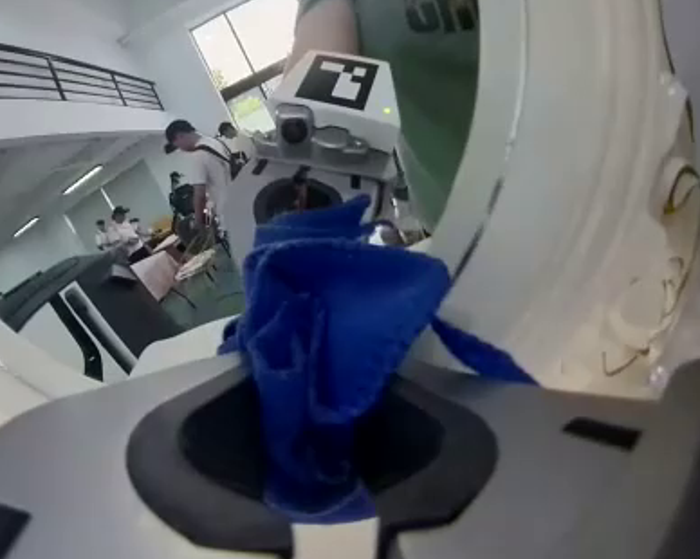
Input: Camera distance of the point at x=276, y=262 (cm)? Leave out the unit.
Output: 8.7
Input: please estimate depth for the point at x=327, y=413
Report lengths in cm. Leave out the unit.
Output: 8.1
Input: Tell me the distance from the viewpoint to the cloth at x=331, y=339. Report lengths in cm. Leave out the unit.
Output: 8.6
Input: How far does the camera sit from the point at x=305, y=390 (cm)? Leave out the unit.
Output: 8.0
